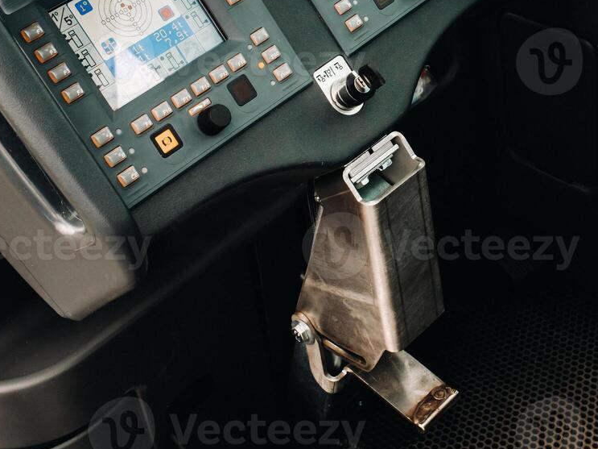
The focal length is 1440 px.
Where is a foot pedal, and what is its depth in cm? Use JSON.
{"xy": [373, 280], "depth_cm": 118.5}
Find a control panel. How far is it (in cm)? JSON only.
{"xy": [152, 45], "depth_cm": 105.1}
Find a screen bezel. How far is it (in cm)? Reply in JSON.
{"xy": [138, 39], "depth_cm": 104.7}
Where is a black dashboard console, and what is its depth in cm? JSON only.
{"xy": [208, 2], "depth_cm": 108.1}
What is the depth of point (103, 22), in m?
1.035
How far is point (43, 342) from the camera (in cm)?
110.9
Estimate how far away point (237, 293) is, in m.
1.267
